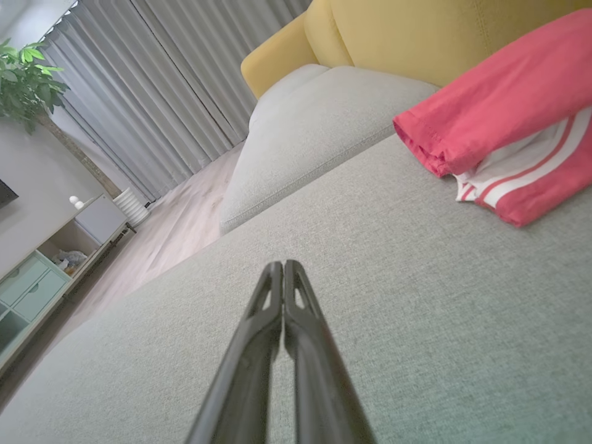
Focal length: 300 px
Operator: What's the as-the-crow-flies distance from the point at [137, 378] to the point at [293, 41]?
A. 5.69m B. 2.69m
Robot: B
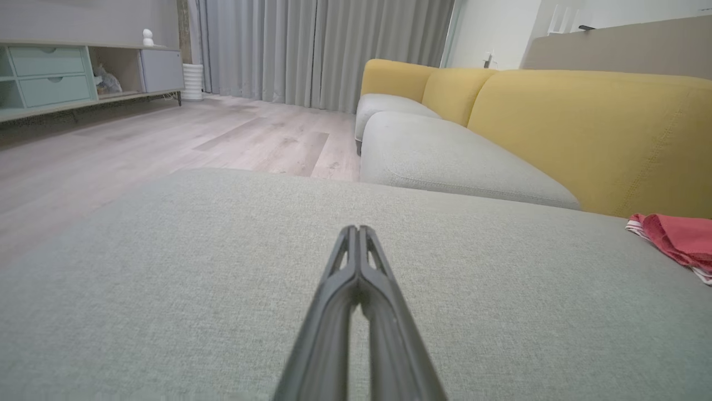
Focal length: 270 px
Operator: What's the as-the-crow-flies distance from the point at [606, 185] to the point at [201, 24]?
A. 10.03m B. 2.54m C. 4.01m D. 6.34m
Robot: C
